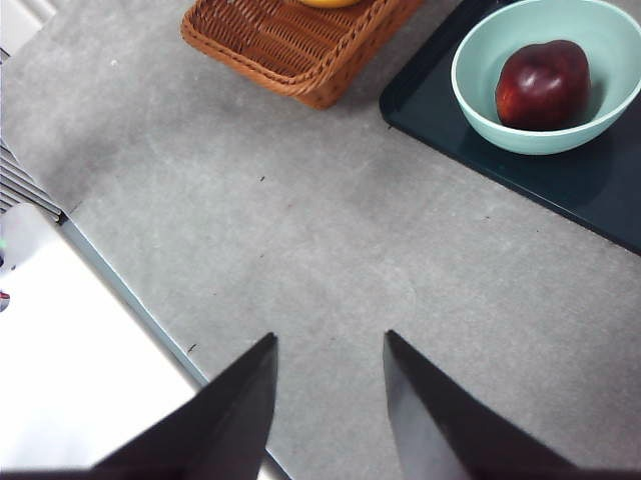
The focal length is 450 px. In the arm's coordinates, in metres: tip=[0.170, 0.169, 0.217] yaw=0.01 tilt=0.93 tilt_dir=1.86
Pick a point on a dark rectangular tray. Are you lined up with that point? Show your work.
Dark rectangular tray: pixel (591, 182)
Spot straight below the gripper: (434, 428)
Error right in the image ≈ 0.125 m
Error up in the image ≈ 0.155 m
Image right, in the arm's axes = (cos(yaw), sin(yaw)) = (cos(0.01), sin(0.01)) = (1.000, 0.010)
Image up, in the arm's axes = (-sin(yaw), cos(yaw)) = (-0.010, 1.000)
Move = error right · image right + error up · image up = 0.125 · (1.000, 0.010) + 0.155 · (-0.010, 1.000) = (0.123, 0.156) m
Goal = tip + move = (0.170, 0.169) + (0.123, 0.156) = (0.293, 0.325) m
Distance to move = √(0.123² + 0.156²) = 0.199 m
Lined up (within 0.02 m)? 0.199 ≥ 0.02, so no
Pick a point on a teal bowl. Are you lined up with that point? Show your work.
Teal bowl: pixel (606, 32)
Spot straight below the gripper: (434, 428)
Error right in the image ≈ 0.149 m
Error up in the image ≈ 0.242 m
Image right, in the arm's axes = (cos(yaw), sin(yaw)) = (cos(0.01), sin(0.01)) = (1.000, 0.010)
Image up, in the arm's axes = (-sin(yaw), cos(yaw)) = (-0.010, 1.000)
Move = error right · image right + error up · image up = 0.149 · (1.000, 0.010) + 0.242 · (-0.010, 1.000) = (0.147, 0.243) m
Goal = tip + move = (0.170, 0.169) + (0.147, 0.243) = (0.317, 0.412) m
Distance to move = √(0.147² + 0.243²) = 0.284 m
Lined up (within 0.02 m)? 0.284 ≥ 0.02, so no
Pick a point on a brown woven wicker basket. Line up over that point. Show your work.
Brown woven wicker basket: pixel (298, 50)
Spot straight below the gripper: (434, 428)
Error right in the image ≈ -0.091 m
Error up in the image ≈ 0.345 m
Image right, in the arm's axes = (cos(yaw), sin(yaw)) = (cos(0.01), sin(0.01)) = (1.000, 0.010)
Image up, in the arm's axes = (-sin(yaw), cos(yaw)) = (-0.010, 1.000)
Move = error right · image right + error up · image up = -0.091 · (1.000, 0.010) + 0.345 · (-0.010, 1.000) = (-0.094, 0.344) m
Goal = tip + move = (0.170, 0.169) + (-0.094, 0.344) = (0.076, 0.513) m
Distance to move = √((-0.094)² + 0.344²) = 0.357 m
Lined up to begin with (within 0.02 m)? 0.357 ≥ 0.02, so no
